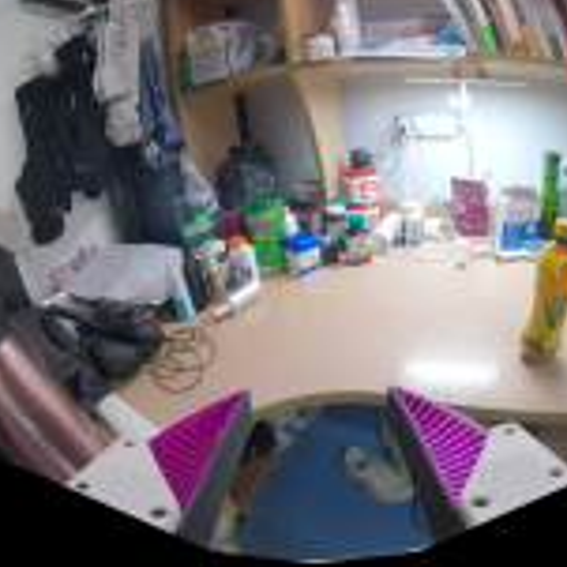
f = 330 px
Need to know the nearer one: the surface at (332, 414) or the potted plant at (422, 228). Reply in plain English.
I don't see any potted plant in this image.
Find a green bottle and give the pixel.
(550, 200)
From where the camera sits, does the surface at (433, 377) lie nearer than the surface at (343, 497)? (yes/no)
Yes.
